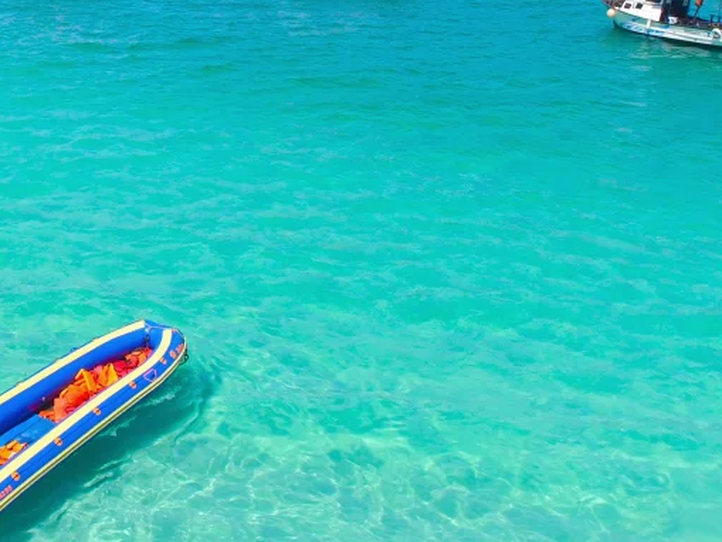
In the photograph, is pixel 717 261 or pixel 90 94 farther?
pixel 90 94

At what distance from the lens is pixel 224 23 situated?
56.2 meters

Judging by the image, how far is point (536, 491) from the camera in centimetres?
1710

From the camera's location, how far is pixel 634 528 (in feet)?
54.4

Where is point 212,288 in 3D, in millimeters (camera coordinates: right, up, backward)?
(-3701, -435, -22491)

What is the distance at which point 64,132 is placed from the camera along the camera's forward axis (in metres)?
32.9

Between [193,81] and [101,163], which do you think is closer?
[101,163]

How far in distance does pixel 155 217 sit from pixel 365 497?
41.3 feet

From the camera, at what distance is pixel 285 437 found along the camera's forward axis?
17.6 metres

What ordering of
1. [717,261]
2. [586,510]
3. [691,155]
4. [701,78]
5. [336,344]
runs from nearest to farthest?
[586,510] < [336,344] < [717,261] < [691,155] < [701,78]

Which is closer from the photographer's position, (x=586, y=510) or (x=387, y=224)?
(x=586, y=510)

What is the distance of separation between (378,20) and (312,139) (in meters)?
28.7

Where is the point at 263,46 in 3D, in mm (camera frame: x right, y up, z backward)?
(-5489, 12608, -50305)

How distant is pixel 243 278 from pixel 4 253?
633cm

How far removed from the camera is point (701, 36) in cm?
5300

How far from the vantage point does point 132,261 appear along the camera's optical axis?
23.3 metres

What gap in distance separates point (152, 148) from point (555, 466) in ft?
63.6

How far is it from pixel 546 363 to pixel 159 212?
1190 centimetres

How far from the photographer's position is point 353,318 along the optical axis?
21828mm

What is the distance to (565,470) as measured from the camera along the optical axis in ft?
58.1

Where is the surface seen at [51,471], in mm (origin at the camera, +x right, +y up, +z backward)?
(-5372, -3483, -15712)

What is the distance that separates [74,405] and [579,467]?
30.1 feet

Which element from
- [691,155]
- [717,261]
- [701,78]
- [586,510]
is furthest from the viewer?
[701,78]
